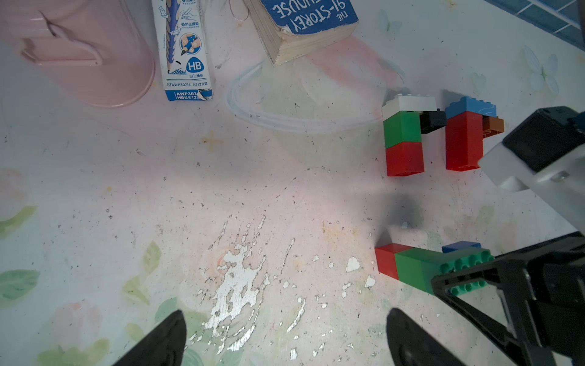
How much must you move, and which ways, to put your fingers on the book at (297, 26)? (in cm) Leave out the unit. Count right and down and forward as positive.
+1.3, -14.4, +22.9
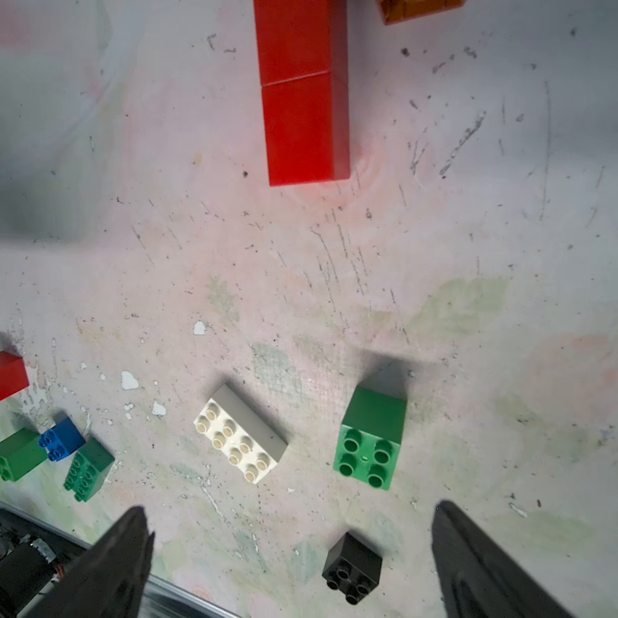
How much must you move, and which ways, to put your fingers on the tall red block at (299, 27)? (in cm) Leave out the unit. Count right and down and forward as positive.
+0.5, -12.4, +11.3
